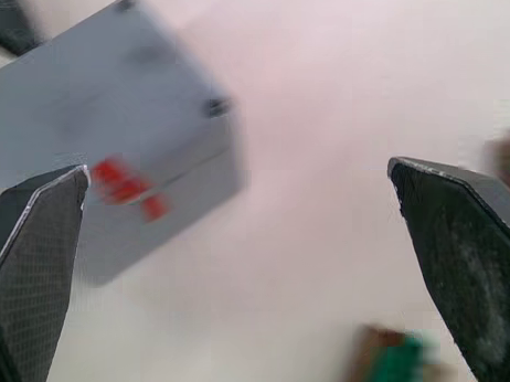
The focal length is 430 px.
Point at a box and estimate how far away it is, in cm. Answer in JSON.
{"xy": [112, 92], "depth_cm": 14.2}
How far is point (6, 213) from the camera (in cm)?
7.0
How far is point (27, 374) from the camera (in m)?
0.07
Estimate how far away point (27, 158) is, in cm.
13.3
